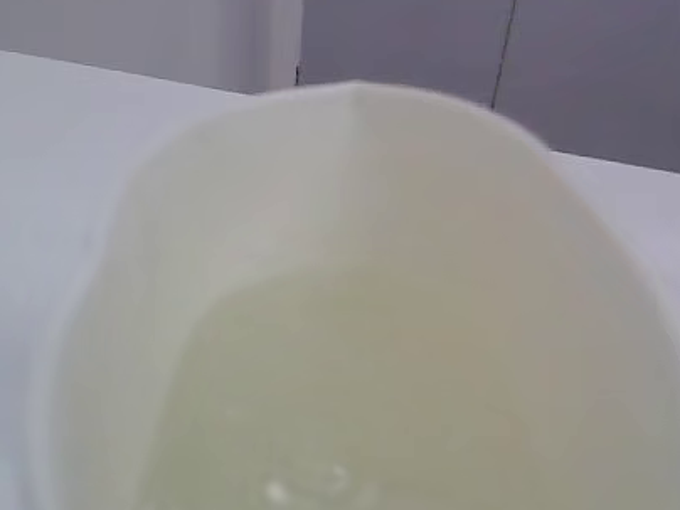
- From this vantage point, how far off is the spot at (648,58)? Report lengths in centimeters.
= 153
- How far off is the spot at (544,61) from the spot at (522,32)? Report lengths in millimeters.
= 71
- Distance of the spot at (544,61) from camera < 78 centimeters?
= Nope.
